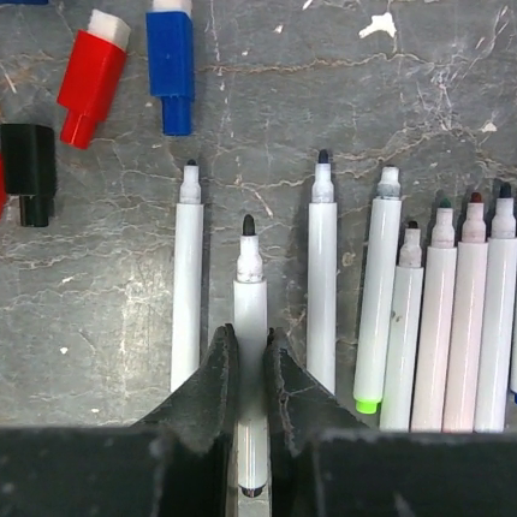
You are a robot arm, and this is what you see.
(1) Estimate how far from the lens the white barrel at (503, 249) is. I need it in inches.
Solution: approx. 5.7in
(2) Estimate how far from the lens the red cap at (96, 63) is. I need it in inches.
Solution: approx. 5.6in
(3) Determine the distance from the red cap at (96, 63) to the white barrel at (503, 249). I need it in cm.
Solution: approx. 13.7cm
